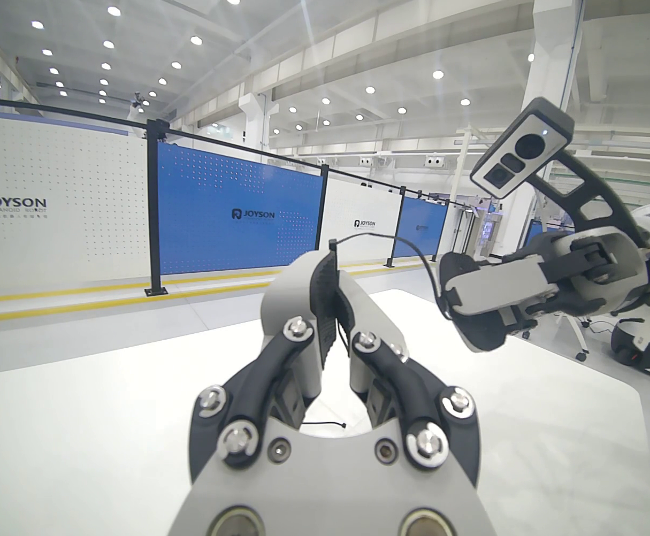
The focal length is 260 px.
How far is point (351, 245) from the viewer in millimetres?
3117

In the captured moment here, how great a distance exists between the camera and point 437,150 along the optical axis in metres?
5.717

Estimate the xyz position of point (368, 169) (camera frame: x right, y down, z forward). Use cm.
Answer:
(105.9, -238.2, 615.1)

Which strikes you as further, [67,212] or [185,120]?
[185,120]

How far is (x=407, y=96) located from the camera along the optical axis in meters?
5.714

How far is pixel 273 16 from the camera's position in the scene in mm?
4622

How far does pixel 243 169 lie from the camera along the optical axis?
6.786ft

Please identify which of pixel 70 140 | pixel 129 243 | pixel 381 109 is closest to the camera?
pixel 70 140

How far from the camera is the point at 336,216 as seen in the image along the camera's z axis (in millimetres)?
2810

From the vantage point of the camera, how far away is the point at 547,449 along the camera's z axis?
0.285 meters

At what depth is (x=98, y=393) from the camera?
29.8cm

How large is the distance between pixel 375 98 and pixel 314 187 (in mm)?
4910

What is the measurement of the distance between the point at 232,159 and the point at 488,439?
2210 mm

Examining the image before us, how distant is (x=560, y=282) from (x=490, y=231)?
17.961 feet

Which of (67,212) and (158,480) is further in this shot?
(67,212)

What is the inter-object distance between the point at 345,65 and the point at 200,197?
5855 millimetres

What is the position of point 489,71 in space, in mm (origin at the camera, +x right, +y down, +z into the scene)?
(3270, -3938, 4794)
